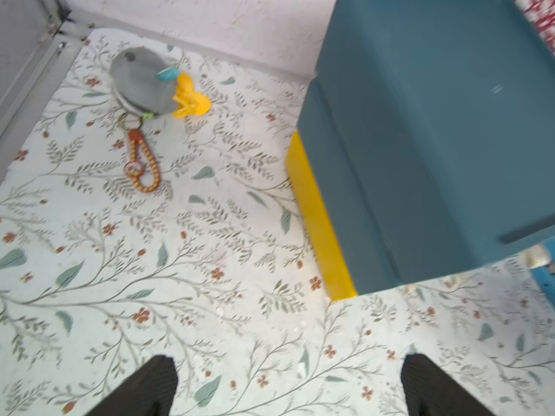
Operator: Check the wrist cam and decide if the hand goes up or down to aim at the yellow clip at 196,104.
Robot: up
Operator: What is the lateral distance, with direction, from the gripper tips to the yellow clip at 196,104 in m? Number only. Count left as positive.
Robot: +0.147
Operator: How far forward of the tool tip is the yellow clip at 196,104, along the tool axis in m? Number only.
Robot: 0.351
